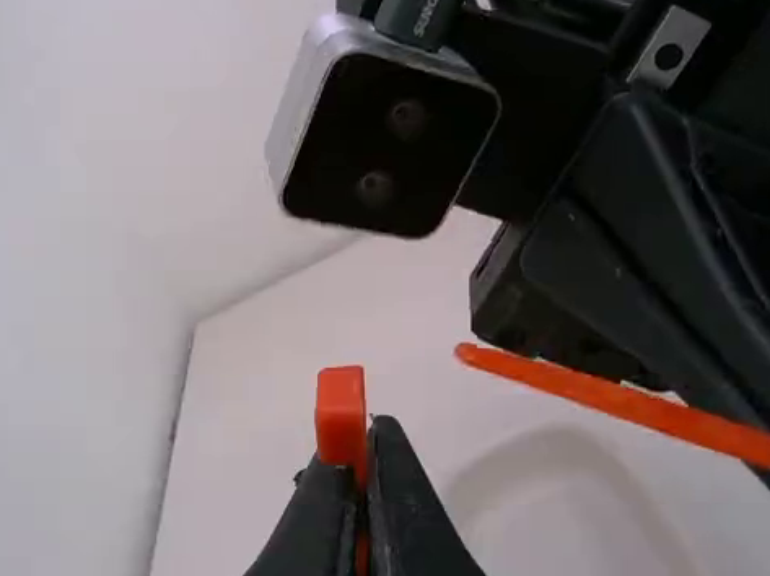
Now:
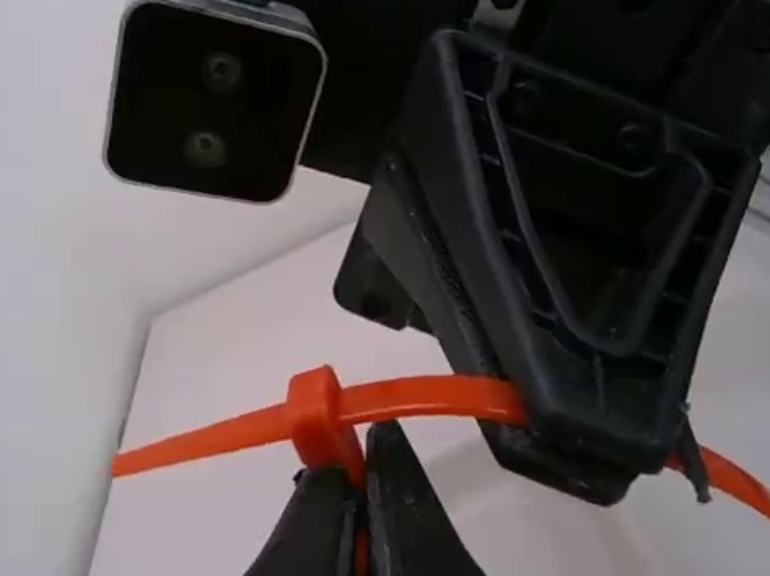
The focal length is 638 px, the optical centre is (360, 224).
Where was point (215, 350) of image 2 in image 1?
[259, 354]
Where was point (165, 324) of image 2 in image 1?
[209, 328]
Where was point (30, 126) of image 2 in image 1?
[81, 140]
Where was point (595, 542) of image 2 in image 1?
[635, 538]
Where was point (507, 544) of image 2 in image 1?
[549, 539]
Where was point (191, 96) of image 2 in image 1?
moved
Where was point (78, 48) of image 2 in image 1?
[127, 65]
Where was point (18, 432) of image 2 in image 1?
[81, 431]
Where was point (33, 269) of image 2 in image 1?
[88, 277]
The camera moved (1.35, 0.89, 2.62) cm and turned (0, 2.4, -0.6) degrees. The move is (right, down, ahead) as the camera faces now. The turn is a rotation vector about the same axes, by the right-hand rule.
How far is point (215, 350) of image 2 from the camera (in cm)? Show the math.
Match in image 1: (259, 354)
Lens distortion: small
Without the rotation = (259, 354) rotated by (0, -2.4, 0.6) degrees = (230, 354)
Parallax in x = 230 − 215 = 15 px
Pixels from centre = 230 − 360 = -130 px
Depth = (focal length × move right − pixels from centre × move ahead) / parallax = (638 × 1.35 − (-130) × 2.62) / 15 = (861.3 − (-340.6)) / 15 = 1201.9 / 15 = 80.1 cm
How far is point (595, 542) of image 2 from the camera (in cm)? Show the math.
Match in image 1: (635, 538)
Lens distortion: small
Without the rotation = (635, 538) rotated by (0, -2.4, 0.6) degrees = (601, 535)
Parallax in y = 535 − 542 = -7 px, too small to triangulate
Depth by eye ≈ 38.8 cm
